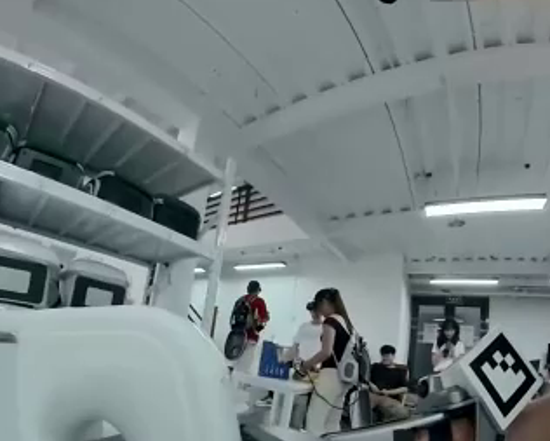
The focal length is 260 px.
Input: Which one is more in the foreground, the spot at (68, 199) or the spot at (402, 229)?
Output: spot at (68, 199)
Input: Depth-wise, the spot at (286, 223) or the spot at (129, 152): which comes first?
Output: spot at (129, 152)
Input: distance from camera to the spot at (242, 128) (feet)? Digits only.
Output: 8.1
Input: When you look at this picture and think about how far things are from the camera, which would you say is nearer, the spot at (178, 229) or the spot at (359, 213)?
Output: spot at (178, 229)
